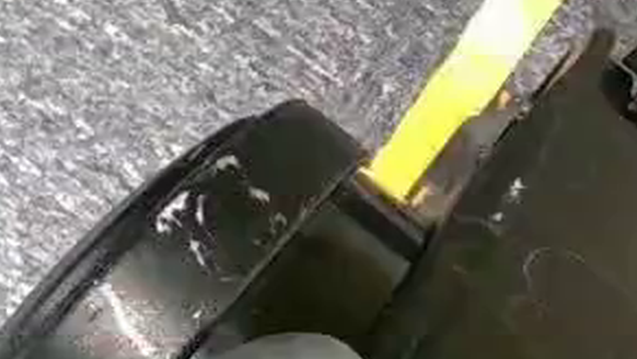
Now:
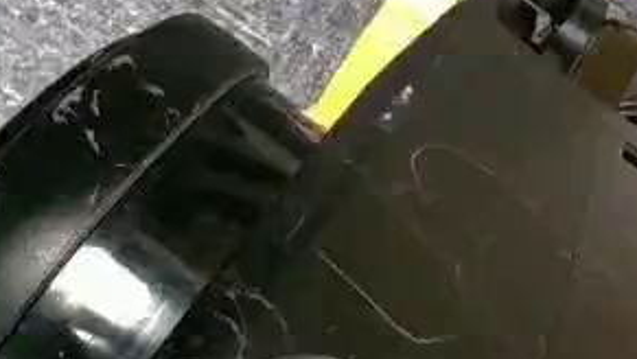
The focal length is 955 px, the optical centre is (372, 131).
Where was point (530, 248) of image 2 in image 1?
out of view
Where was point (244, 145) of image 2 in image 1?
[351, 251]
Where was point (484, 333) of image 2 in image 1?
out of view
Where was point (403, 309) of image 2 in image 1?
out of view
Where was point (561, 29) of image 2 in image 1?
out of view
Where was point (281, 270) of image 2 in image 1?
out of view
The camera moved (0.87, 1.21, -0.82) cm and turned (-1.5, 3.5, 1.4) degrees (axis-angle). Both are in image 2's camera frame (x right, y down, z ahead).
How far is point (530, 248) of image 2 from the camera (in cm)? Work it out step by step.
Match in image 1: out of view, so can't triangulate
Depth ≈ 15.9 cm
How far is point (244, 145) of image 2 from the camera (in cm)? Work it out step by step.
Match in image 1: (351, 251)
Lens distortion: small
Without the rotation = (351, 251) rotated by (1.5, -3.5, -1.4) degrees = (295, 227)
Parallax in y = 227 − 145 = 82 px
Pixels from centre = 227 − 131 = 96 px
Depth = (focal length × move down − pixels from centre × move ahead) ÷ parallax = (955 × 1.21 − 96 × (-0.82)) ÷ 82 = (1155.55 − (-78.72)) ÷ 82 = 1234.27 ÷ 82 = 15.1 cm
